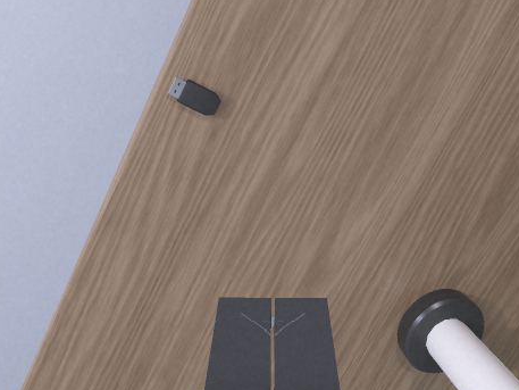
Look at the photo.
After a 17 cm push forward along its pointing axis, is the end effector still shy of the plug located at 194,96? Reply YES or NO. YES
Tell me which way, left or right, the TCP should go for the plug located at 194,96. left
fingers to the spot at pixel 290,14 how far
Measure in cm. 31 cm
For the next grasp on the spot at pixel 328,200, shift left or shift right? right
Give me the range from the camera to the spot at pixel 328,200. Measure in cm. 45 cm
